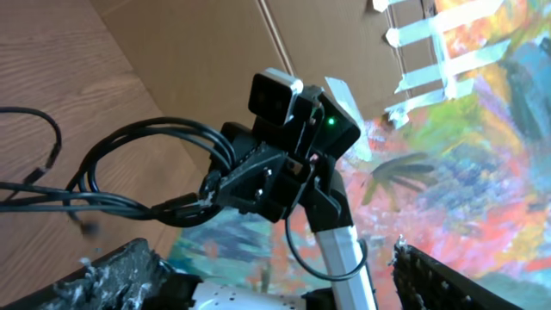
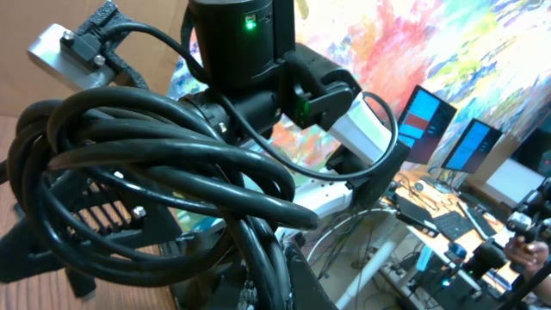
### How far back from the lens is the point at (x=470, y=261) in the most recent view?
1.066 m

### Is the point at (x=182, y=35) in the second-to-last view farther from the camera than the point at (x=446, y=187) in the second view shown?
no

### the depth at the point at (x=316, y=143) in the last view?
1.282 m

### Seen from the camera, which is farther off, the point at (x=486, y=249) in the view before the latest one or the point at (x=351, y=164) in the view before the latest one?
the point at (x=486, y=249) in the view before the latest one

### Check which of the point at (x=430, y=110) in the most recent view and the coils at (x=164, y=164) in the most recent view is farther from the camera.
the point at (x=430, y=110) in the most recent view

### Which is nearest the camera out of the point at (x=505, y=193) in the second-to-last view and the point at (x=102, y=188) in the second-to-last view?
the point at (x=102, y=188) in the second-to-last view

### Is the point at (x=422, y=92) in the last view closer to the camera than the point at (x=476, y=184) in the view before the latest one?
no

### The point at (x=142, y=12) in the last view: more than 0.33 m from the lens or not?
yes

